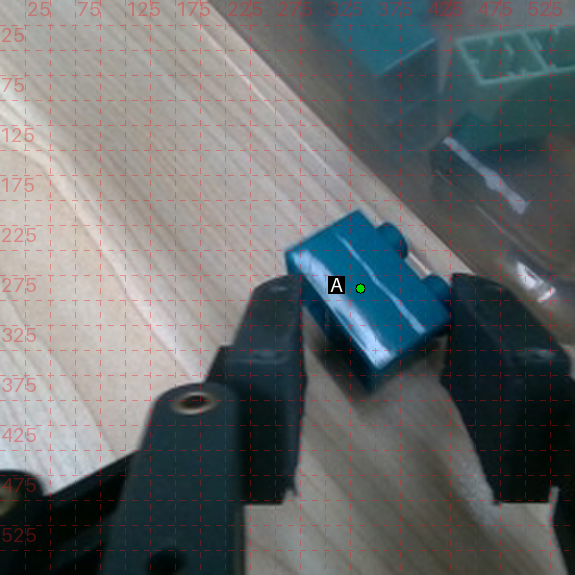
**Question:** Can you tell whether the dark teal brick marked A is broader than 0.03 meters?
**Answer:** no

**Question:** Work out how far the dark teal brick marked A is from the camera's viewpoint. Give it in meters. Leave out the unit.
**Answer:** 0.092

